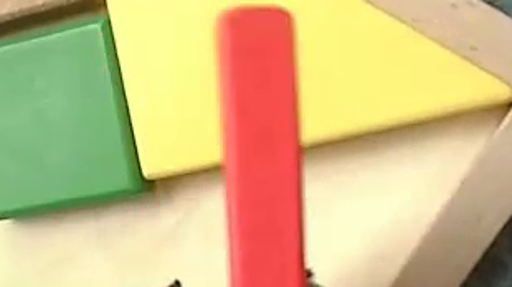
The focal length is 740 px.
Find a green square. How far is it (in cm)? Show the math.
Location: (52, 139)
Opposite edges: (28, 35), (66, 207)
Size in the image = sqrt((66 - 28)^2 + (207 - 35)^2) = 176 px
Actual size ≈ 3.5 cm
Distance = focal length * actual size / size in the image = 740 * 3.5 / 176 = 14.7 cm
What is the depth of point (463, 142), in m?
0.13
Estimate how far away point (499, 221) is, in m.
0.13
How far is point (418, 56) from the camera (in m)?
0.13
